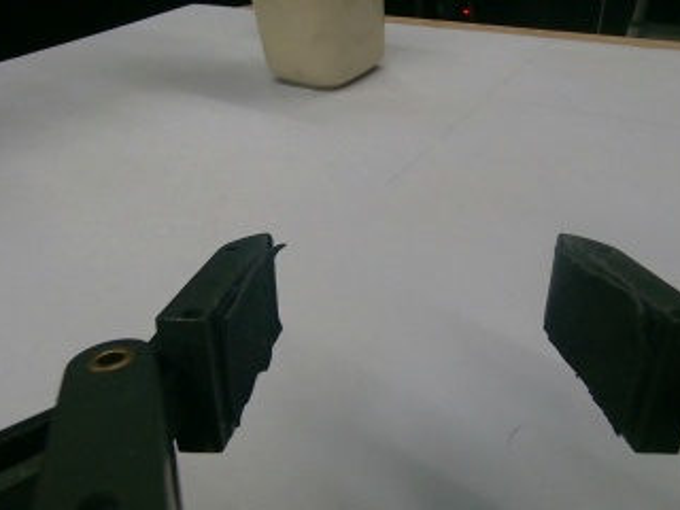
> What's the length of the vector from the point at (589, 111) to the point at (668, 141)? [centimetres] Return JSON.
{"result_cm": 5}
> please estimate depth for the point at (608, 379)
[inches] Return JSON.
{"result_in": 3}
